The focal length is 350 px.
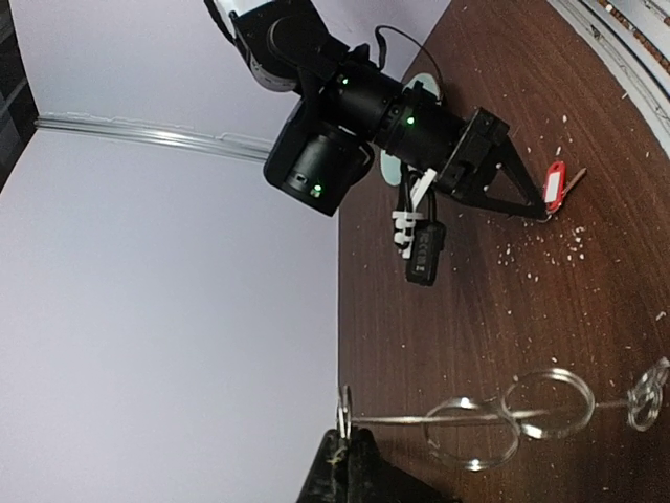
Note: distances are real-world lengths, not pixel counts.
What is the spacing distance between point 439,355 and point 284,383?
40.6cm

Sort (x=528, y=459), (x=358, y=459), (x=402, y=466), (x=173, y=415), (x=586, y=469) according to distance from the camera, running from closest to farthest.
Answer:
(x=358, y=459) < (x=586, y=469) < (x=528, y=459) < (x=402, y=466) < (x=173, y=415)

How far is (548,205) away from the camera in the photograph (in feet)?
0.906

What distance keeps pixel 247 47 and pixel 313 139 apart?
86 millimetres

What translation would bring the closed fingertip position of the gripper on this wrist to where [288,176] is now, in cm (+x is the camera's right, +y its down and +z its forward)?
(-4.3, -11.7, 16.3)

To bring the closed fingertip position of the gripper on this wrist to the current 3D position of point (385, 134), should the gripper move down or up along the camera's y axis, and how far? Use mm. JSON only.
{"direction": "up", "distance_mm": 150}

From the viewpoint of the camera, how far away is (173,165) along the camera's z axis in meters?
0.831

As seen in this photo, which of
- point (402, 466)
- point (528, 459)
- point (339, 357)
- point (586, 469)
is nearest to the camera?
point (586, 469)

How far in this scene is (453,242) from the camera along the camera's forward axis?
426 mm

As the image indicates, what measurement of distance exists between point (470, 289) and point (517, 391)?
5.18 inches

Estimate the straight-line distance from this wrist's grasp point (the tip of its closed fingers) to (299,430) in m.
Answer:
0.659

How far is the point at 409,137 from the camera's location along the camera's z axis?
24.9 centimetres

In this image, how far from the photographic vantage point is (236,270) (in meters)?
0.776

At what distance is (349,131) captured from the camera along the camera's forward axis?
0.269 m

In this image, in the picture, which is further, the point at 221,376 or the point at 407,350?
the point at 221,376

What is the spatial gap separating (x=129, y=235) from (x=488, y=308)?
2.495ft

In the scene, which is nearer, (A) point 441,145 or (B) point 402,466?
(A) point 441,145

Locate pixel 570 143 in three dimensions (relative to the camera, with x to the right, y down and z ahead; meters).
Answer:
(0.204, -0.108, 0.263)

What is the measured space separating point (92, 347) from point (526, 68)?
2.872 ft

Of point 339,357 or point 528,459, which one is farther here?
point 339,357

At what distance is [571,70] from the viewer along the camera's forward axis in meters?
0.258

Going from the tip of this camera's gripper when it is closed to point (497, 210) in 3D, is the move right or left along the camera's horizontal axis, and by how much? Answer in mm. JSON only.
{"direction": "right", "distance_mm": 122}

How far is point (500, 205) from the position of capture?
0.862ft

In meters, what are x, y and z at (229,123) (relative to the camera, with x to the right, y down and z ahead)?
(-0.301, -0.363, 0.838)

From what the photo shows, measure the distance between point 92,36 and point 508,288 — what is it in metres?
0.926

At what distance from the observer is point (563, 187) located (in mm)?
267

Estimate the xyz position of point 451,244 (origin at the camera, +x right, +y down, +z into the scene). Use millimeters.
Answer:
(134, -22, 428)
